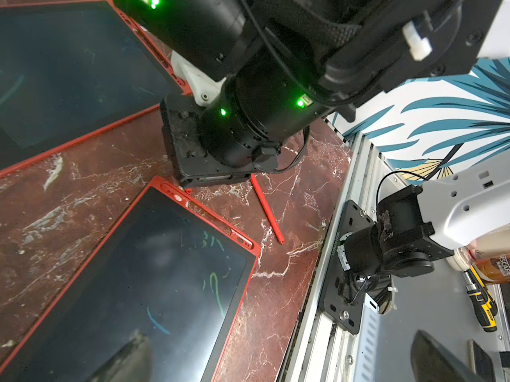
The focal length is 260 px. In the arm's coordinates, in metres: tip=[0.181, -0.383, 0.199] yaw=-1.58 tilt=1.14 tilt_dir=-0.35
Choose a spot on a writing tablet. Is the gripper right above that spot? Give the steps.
Writing tablet: pixel (145, 282)
Where the gripper would land: (152, 357)
Error right in the image ≈ -0.021 m
Error up in the image ≈ 0.055 m
Image right, in the arm's axes = (cos(yaw), sin(yaw)) = (cos(-1.58), sin(-1.58)) = (-0.009, -1.000)
Image up, in the arm's axes = (-sin(yaw), cos(yaw)) = (1.000, -0.009)
Move = error right × image right + error up × image up = -0.021 × (-0.009, -1.000) + 0.055 × (1.000, -0.009) = (0.055, 0.021) m
Target = tip + move = (0.181, -0.383) + (0.055, 0.021) = (0.236, -0.362) m
Length of the move = √(0.055² + 0.021²) = 0.059 m
Lined up (within 0.02 m)? 0.059 ≥ 0.02, so no
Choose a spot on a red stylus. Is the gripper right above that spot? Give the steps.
Red stylus: pixel (256, 188)
Where the gripper would land: (152, 357)
Error right in the image ≈ 0.088 m
Error up in the image ≈ 0.189 m
Image right, in the arm's axes = (cos(yaw), sin(yaw)) = (cos(-1.58), sin(-1.58)) = (-0.009, -1.000)
Image up, in the arm's axes = (-sin(yaw), cos(yaw)) = (1.000, -0.009)
Move = error right × image right + error up × image up = 0.088 × (-0.009, -1.000) + 0.189 × (1.000, -0.009) = (0.188, -0.090) m
Target = tip + move = (0.181, -0.383) + (0.188, -0.090) = (0.369, -0.473) m
Length of the move = √(0.188² + (-0.090)²) = 0.208 m
Lined up (within 0.02 m)? 0.208 ≥ 0.02, so no
